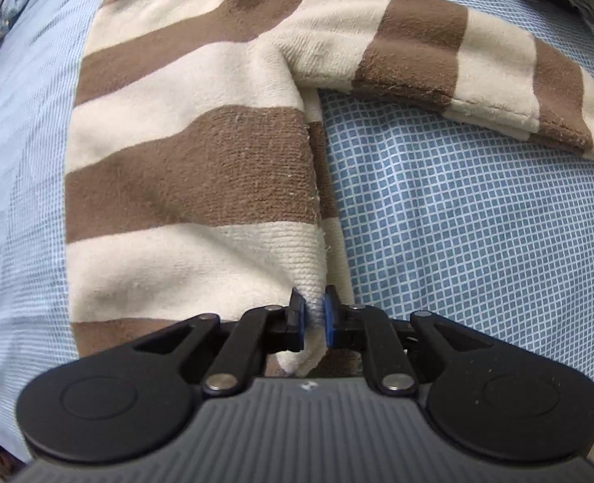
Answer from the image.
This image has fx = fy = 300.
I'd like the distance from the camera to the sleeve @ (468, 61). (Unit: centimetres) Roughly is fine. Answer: 17 cm
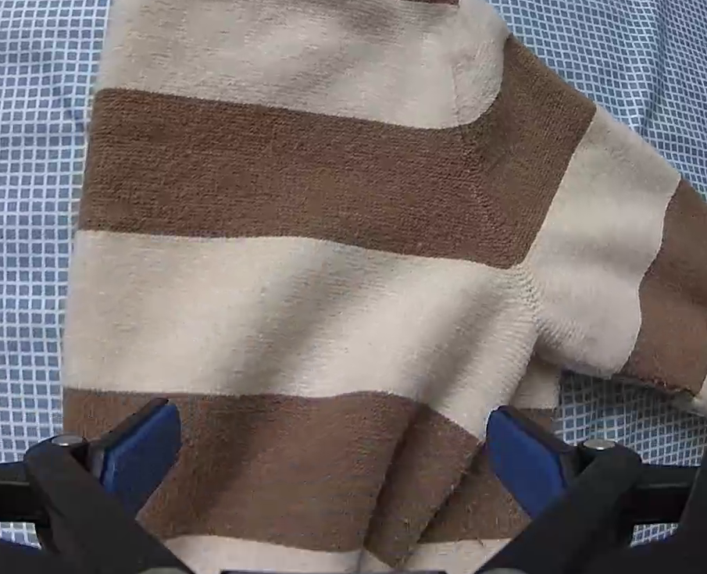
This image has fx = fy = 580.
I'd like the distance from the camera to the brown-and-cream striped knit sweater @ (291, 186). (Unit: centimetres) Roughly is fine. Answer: 28 cm
